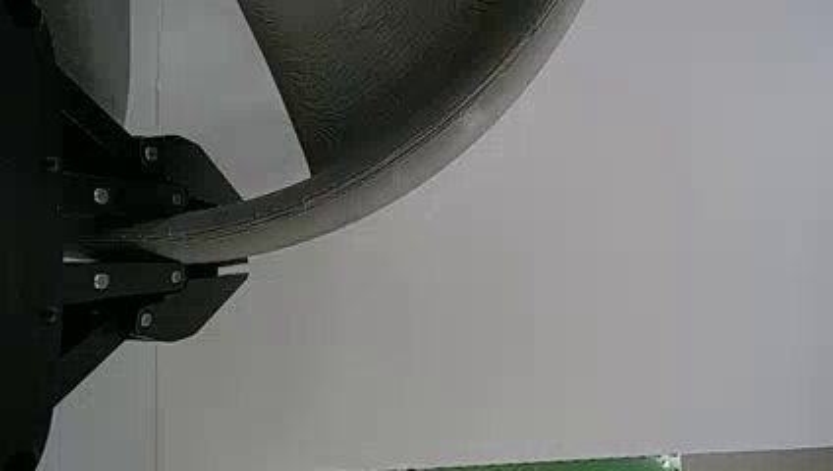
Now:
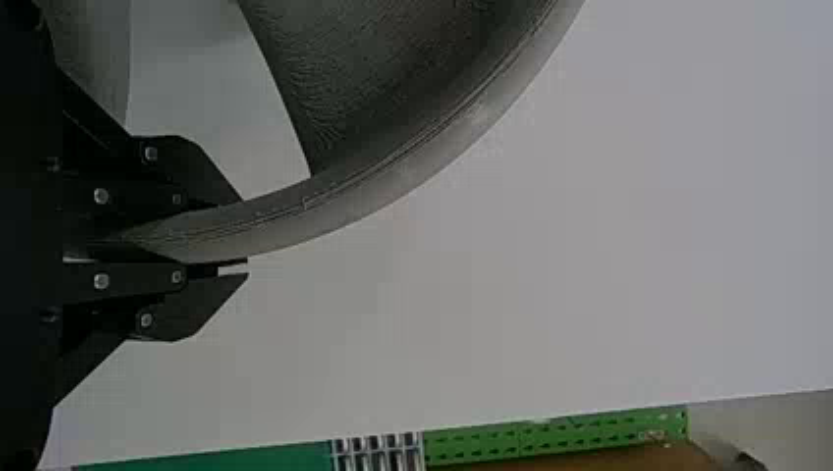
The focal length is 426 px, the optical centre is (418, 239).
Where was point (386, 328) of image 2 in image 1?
[461, 378]
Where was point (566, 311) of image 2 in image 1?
[601, 371]
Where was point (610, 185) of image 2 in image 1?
[634, 276]
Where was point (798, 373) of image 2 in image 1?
[781, 433]
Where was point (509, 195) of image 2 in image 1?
[560, 279]
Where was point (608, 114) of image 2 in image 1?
[633, 224]
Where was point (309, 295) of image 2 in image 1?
[404, 348]
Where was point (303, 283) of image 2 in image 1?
[400, 339]
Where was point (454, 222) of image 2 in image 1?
[518, 298]
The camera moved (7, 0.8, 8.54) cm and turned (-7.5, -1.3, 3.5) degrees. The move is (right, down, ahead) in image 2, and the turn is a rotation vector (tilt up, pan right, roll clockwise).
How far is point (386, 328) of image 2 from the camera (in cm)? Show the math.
Match in image 1: (461, 378)
Lens distortion: small
With the camera's turn undone = (461, 378) rotated by (7.5, 1.3, -3.5) degrees = (476, 316)
Parallax in x = 476 - 386 = 90 px
Pixels from centre = 476 - 418 = 58 px
Depth = (focal length * move right - pixels from centre * move ahead) / parallax = (426 * 7 - 58 * 8.54) / 90 = (2982 - 495.32) / 90 = 2486.68 / 90 = 27.6 cm
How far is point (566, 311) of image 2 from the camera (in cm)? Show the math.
Match in image 1: (601, 371)
Lens distortion: small
With the camera's turn undone = (601, 371) rotated by (7.5, 1.3, -3.5) degrees = (613, 302)
Parallax in x = 613 - 566 = 47 px
Pixels from centre = 613 - 418 = 195 px
Depth = (focal length * move right - pixels from centre * move ahead) / parallax = (426 * 7 - 195 * 8.54) / 47 = (2982 - 1665.3) / 47 = 1316.7 / 47 = 28.0 cm
